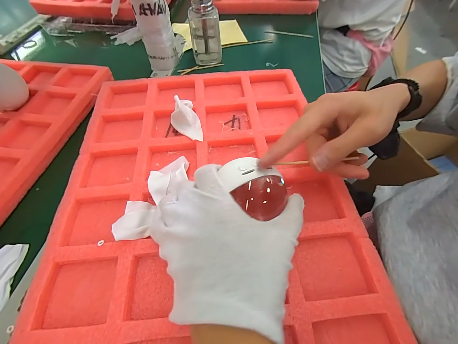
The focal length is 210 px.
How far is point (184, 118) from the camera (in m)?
0.277
